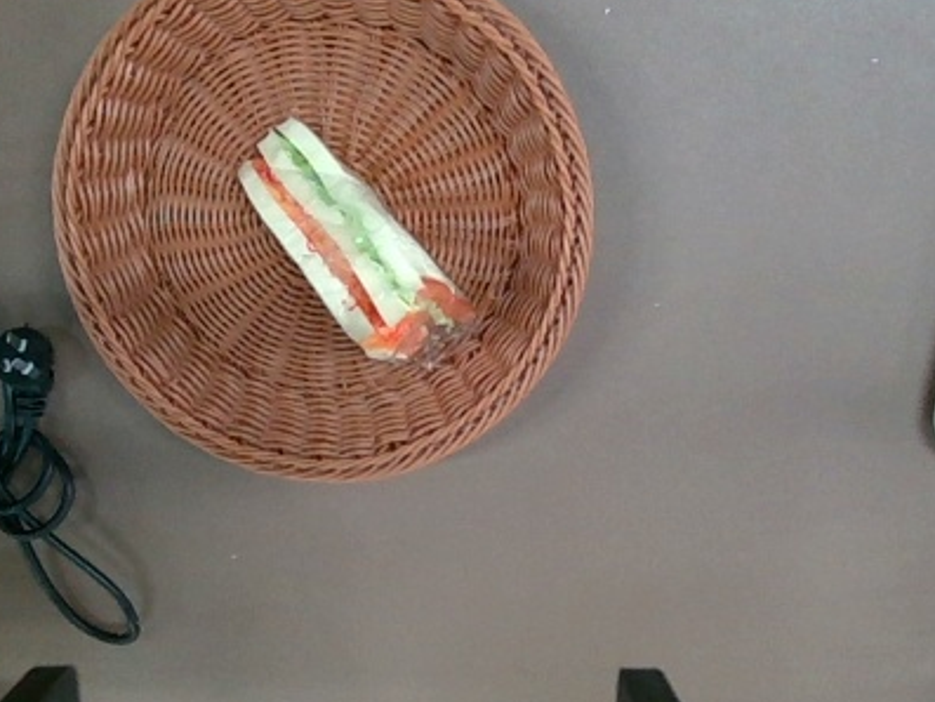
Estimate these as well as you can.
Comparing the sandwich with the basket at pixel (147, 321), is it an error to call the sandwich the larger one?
yes
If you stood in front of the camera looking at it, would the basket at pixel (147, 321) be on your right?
yes
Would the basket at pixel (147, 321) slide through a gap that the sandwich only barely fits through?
no
